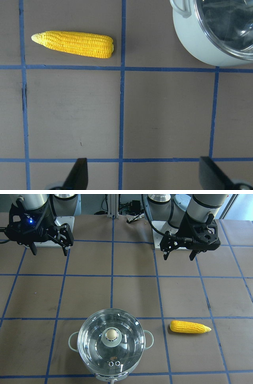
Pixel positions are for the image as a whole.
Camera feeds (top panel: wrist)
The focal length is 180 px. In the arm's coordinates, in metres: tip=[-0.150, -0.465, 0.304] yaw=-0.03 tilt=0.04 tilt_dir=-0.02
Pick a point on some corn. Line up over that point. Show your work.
Corn: at (73, 44)
Going straight down, the gripper lands at: (128, 105)
Offset right in the picture ≈ -0.118 m
Offset up in the picture ≈ 0.145 m
Picture right, in the arm's axes = (cos(yaw), sin(yaw)) = (cos(-0.03), sin(-0.03)) = (1.000, -0.030)
Picture up, in the arm's axes = (-sin(yaw), cos(yaw)) = (0.030, 1.000)
Move = offset right × picture right + offset up × picture up = -0.118 × (1.000, -0.030) + 0.145 × (0.030, 1.000) = (-0.114, 0.149) m
New position = tip + move = (-0.150, -0.465) + (-0.114, 0.149) = (-0.264, -0.316) m
Distance to move = √((-0.114)² + 0.149²) = 0.188 m
Lined up before the move (within 0.02 m)? 0.188 ≥ 0.02, so no
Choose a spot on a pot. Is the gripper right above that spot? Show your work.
Pot: at (197, 43)
Going straight down, the gripper lands at: (128, 105)
Offset right in the picture ≈ 0.137 m
Offset up in the picture ≈ 0.137 m
Picture right, in the arm's axes = (cos(yaw), sin(yaw)) = (cos(-0.03), sin(-0.03)) = (1.000, -0.030)
Picture up, in the arm's axes = (-sin(yaw), cos(yaw)) = (0.030, 1.000)
Move = offset right × picture right + offset up × picture up = 0.137 × (1.000, -0.030) + 0.137 × (0.030, 1.000) = (0.141, 0.133) m
New position = tip + move = (-0.150, -0.465) + (0.141, 0.133) = (-0.009, -0.332) m
Distance to move = √(0.141² + 0.133²) = 0.194 m
Lined up (within 0.02 m)? 0.194 ≥ 0.02, so no
